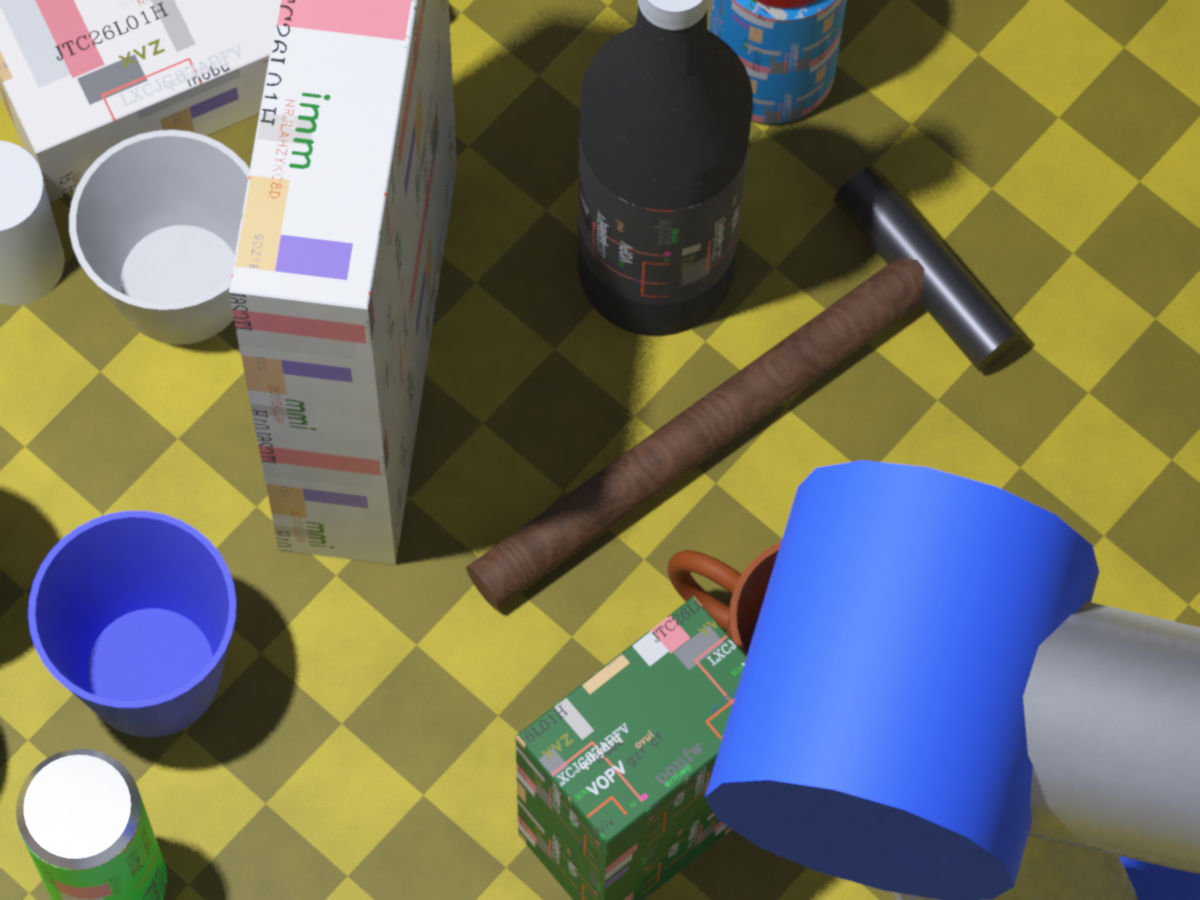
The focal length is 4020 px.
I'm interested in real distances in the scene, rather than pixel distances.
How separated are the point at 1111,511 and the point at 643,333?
0.781 ft

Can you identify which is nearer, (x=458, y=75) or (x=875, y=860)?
(x=875, y=860)

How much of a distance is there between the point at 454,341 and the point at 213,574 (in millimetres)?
194

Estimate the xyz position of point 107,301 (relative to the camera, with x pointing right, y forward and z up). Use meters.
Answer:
(-0.237, 1.930, 0.071)

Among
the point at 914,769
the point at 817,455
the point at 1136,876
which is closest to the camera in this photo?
the point at 914,769

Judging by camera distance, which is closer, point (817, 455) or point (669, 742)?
point (669, 742)

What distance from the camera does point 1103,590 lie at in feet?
6.187

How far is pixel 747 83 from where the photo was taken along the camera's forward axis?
1.763 metres

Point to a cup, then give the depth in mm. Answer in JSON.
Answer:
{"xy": [163, 231], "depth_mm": 1939}

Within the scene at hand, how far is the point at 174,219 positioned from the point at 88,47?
3.63 inches

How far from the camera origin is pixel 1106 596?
1885 mm

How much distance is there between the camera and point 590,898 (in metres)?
1.790

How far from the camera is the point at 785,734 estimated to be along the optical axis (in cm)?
126.9

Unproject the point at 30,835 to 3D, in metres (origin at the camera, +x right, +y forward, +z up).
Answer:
(-0.241, 1.701, -0.163)

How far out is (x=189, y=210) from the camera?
1929mm

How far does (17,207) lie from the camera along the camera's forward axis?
184.9cm

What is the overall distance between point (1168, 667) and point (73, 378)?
0.765 meters

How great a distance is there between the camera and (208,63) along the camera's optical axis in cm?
191.0
